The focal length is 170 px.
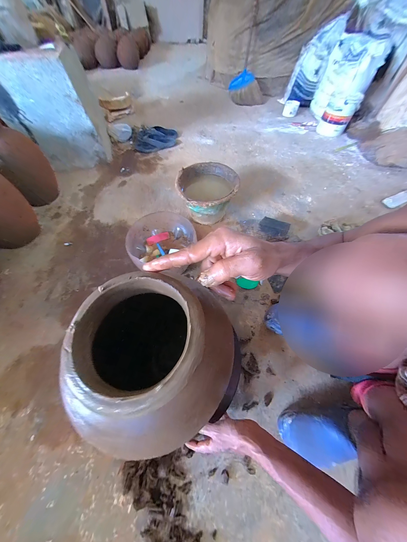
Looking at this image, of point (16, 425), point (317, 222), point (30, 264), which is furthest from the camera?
point (317, 222)

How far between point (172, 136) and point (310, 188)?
2.848 feet

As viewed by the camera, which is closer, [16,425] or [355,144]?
[16,425]

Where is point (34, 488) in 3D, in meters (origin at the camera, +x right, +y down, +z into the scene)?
(-0.384, 0.495, 0.393)

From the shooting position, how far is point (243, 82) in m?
1.401

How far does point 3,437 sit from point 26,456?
7.9cm

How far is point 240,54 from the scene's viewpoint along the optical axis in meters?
1.448

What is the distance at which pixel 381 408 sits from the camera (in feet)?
0.850

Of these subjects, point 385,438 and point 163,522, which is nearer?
point 385,438

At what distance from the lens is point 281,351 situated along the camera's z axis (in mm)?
542

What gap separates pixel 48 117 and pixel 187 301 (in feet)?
3.836

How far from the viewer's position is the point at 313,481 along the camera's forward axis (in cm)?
28.6

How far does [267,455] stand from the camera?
31.0 cm

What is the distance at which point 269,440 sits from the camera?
1.103 ft

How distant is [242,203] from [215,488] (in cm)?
95.5

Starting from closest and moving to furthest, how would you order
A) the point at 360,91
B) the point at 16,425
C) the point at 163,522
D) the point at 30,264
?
the point at 163,522 → the point at 16,425 → the point at 30,264 → the point at 360,91

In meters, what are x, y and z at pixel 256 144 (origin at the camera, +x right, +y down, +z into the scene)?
(0.338, -0.804, 1.099)

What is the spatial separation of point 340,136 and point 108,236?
1.513 m

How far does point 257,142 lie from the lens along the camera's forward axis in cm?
110.8

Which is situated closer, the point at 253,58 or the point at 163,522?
the point at 163,522

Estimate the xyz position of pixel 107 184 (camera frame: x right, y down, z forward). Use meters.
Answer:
(-0.507, -0.455, 0.913)

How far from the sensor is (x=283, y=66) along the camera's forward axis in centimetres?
131.2

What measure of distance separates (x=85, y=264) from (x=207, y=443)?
0.690 metres
